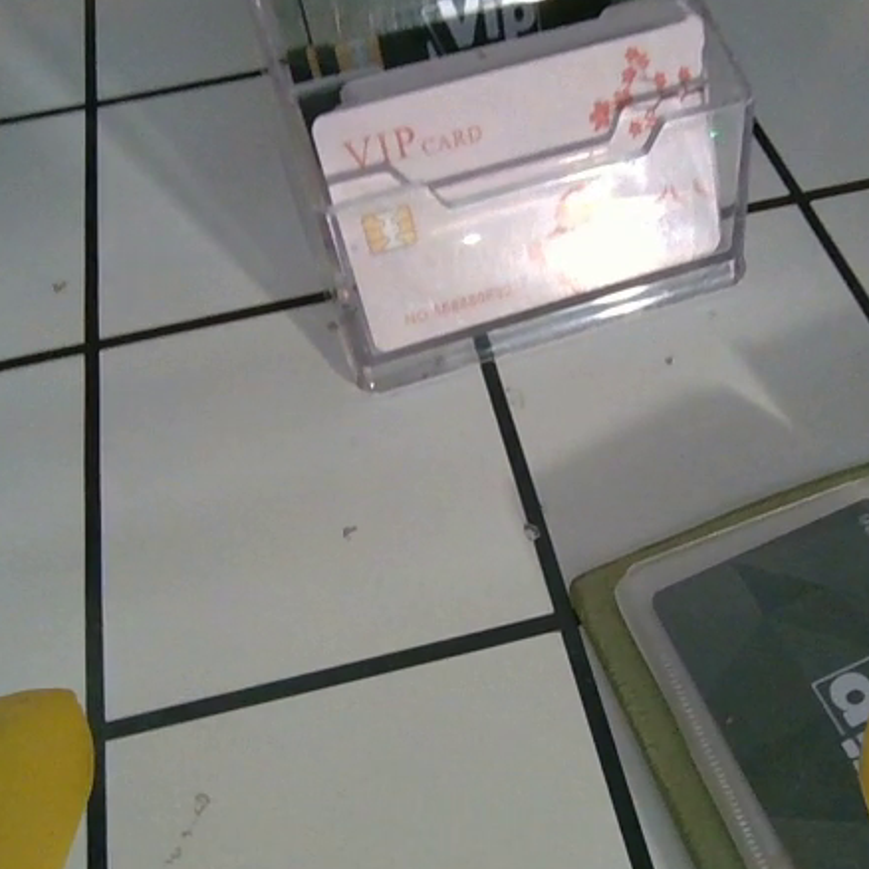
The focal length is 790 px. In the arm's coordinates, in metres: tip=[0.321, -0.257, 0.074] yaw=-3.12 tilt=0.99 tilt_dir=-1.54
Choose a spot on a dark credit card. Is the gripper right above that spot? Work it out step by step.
Dark credit card: at (826, 620)
Where the gripper would land: (474, 797)
Gap right in the picture ≈ 0.069 m
Gap up in the picture ≈ 0.032 m
Picture right, in the arm's axes = (cos(yaw), sin(yaw)) = (cos(-3.12), sin(-3.12)) = (-1.000, -0.022)
Picture up, in the arm's axes = (-sin(yaw), cos(yaw)) = (0.022, -1.000)
Move = gap right × picture right + gap up × picture up = 0.069 × (-1.000, -0.022) + 0.032 × (0.022, -1.000) = (-0.068, -0.034) m
New position = tip + move = (0.321, -0.257) + (-0.068, -0.034) = (0.253, -0.291) m
Distance to move = √((-0.068)² + (-0.034)²) = 0.076 m
Lined up (within 0.02 m)? 0.076 ≥ 0.02, so no
